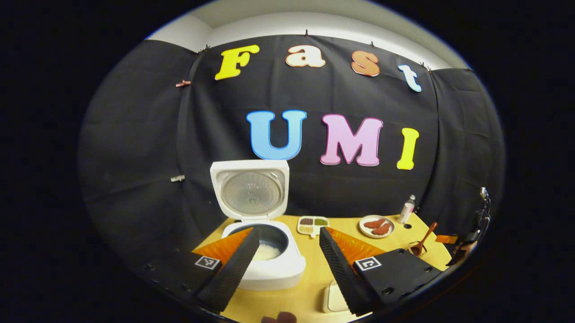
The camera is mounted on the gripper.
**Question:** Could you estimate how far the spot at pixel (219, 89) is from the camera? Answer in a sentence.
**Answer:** It's roughly 70.5 centimeters from the lens.

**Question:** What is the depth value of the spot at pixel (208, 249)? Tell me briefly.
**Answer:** 8.7 centimeters or so.

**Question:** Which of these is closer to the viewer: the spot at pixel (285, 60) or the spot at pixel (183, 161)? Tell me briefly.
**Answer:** Closer: the spot at pixel (285, 60)

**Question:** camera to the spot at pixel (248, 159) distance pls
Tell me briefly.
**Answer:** About 79.8 centimeters from the camera.

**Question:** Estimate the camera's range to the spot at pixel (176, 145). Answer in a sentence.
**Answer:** It's 73.6 centimeters away.

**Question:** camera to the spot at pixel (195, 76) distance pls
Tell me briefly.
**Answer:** Approximately 67.6 centimeters.

